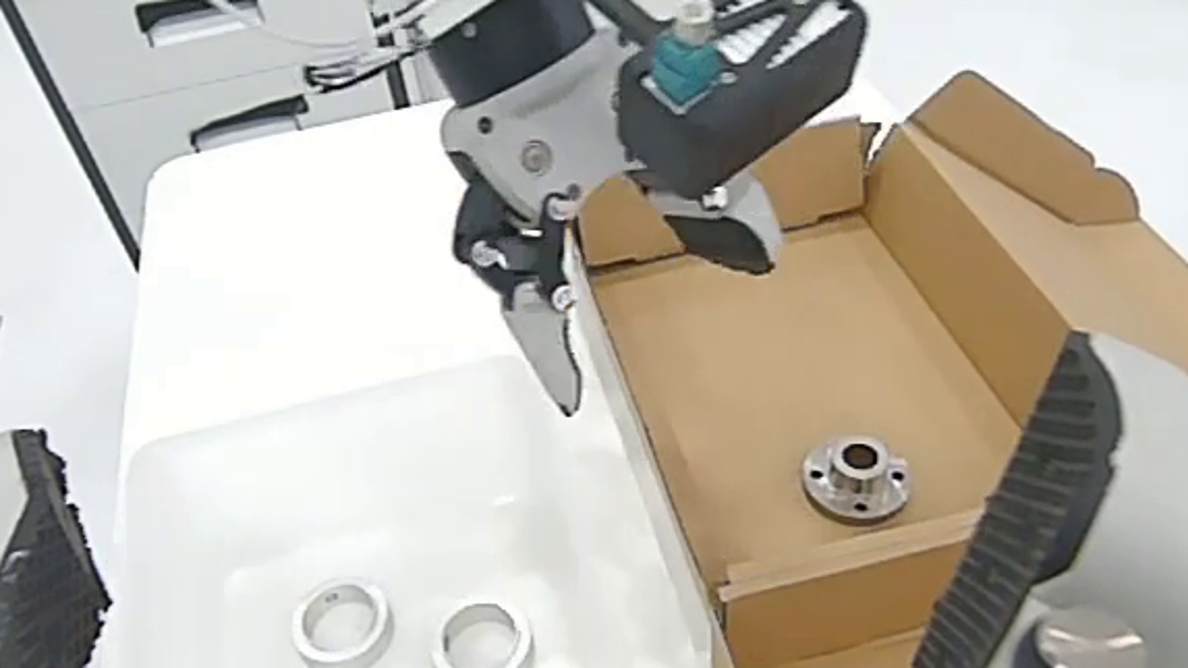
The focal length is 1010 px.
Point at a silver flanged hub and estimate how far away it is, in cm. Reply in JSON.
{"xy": [857, 482], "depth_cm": 51.6}
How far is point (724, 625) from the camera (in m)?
0.43
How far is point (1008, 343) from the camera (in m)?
0.56
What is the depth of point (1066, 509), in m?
0.09
